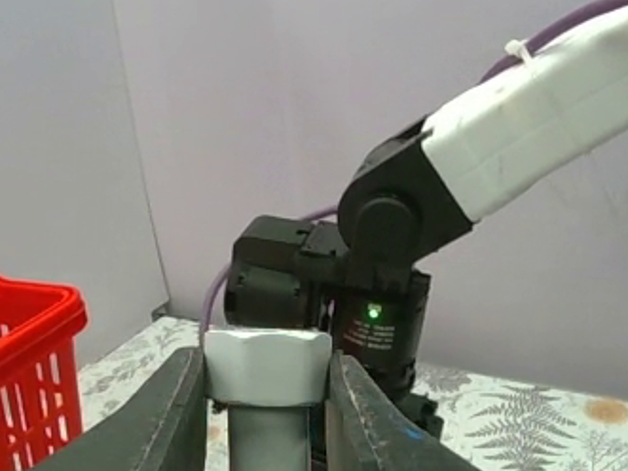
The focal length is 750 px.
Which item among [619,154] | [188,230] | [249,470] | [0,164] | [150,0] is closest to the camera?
[249,470]

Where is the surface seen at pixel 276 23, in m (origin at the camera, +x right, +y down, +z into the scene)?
(-0.042, -0.231, 0.827)

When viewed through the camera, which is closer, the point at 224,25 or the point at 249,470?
the point at 249,470

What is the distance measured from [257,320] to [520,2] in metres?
0.426

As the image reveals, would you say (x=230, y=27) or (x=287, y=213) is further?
(x=287, y=213)

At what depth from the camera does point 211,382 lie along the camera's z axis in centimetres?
13.6

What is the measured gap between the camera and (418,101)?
0.783m

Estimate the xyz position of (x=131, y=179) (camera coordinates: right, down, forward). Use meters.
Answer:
(-0.244, -0.074, 0.990)

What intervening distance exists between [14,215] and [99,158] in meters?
0.145

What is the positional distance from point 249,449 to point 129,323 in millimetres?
912

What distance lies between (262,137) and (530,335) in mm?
379

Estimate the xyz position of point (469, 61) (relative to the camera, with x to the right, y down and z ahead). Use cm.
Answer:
(15.1, -16.8, 74.3)

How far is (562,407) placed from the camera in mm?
738

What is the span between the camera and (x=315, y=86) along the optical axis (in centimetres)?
83.3

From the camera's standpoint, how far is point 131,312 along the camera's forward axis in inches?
39.84

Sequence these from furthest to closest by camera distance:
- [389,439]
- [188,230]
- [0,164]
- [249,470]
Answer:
[188,230] → [0,164] → [249,470] → [389,439]

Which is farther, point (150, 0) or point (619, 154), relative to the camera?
point (150, 0)

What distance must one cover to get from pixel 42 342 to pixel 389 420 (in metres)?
0.414

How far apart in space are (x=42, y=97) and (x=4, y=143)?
0.246ft

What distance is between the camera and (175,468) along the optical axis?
0.318 ft

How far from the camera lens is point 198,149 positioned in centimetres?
94.5

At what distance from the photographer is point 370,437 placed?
0.097 metres

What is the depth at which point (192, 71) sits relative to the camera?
2.964 ft
